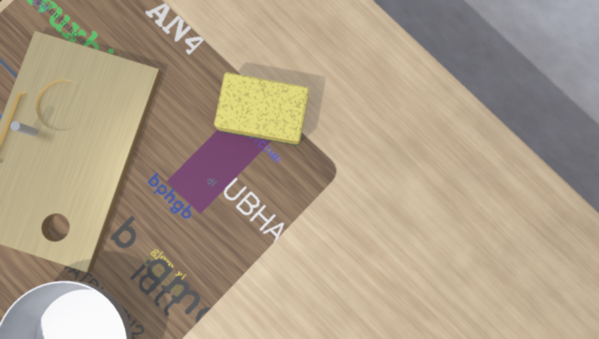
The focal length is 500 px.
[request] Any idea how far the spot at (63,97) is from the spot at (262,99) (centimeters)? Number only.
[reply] 20.9
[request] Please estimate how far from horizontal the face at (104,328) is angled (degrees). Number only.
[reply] 0
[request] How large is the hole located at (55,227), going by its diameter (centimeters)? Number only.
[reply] 2.8
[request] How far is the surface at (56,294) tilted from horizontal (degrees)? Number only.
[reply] 67
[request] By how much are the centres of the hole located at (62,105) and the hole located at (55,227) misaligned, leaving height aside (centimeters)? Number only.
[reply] 12.5
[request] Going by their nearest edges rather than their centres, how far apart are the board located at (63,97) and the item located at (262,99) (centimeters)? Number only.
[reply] 7.1
